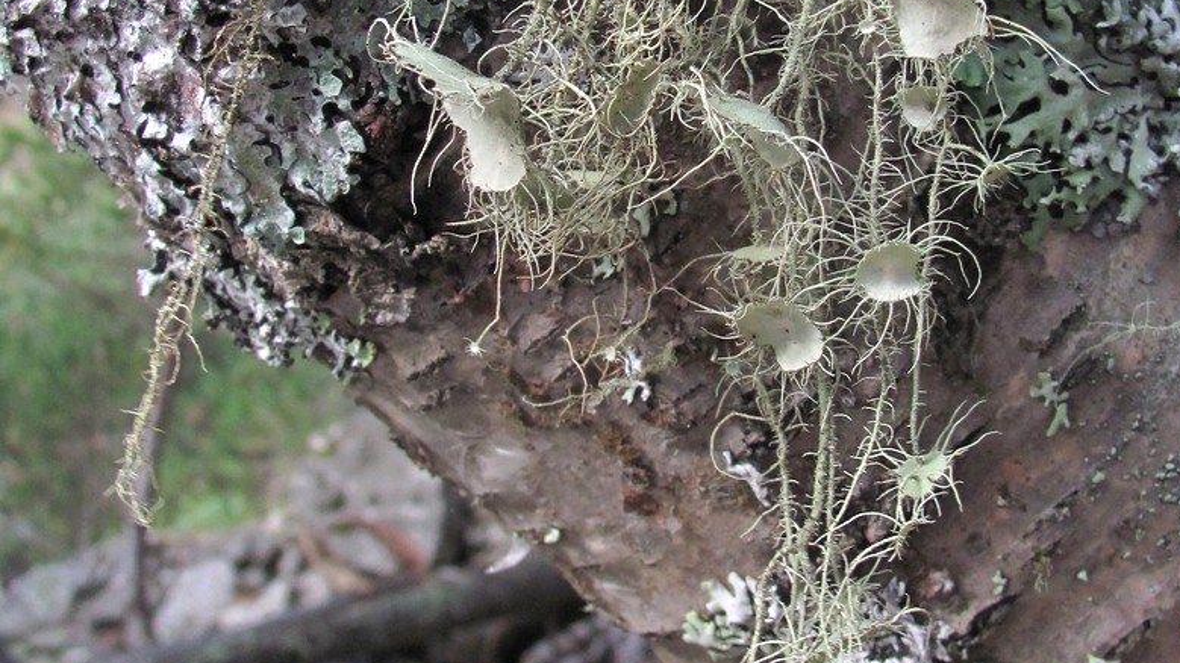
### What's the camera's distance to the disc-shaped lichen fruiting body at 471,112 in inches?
I'd estimate 8.6 inches.

